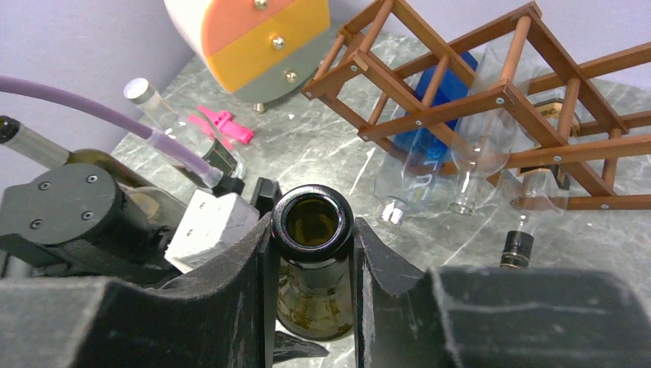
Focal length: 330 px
Q1. What's the depth to pixel (x=199, y=218), in inches? Number only.
A1. 8.1

Q2. What's the depth to pixel (x=50, y=199), in inches? Number only.
A2. 8.0

Q3. What's the depth to pixel (x=414, y=251), in inches? Number only.
A3. 19.4

Q4. What's the depth to pixel (x=538, y=103), in inches? Number only.
A4. 17.8

Q5. What's the depth to the wine bottle at pixel (x=314, y=303), in inches? Number only.
A5. 6.1

Q6. What's the depth to pixel (x=632, y=60), in inches? Number only.
A6. 13.9

